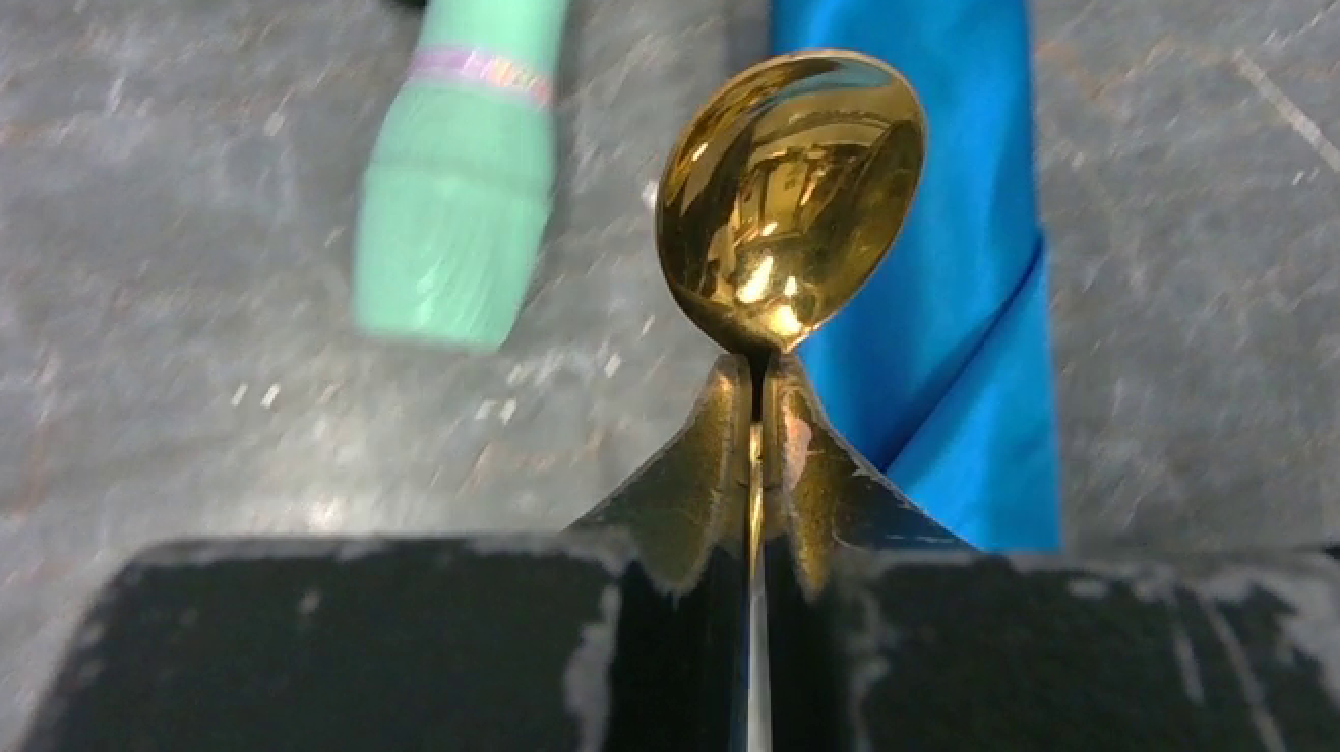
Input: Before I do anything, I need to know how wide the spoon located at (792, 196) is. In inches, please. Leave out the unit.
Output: 1.9
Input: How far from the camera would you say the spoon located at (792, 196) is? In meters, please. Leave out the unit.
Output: 0.132
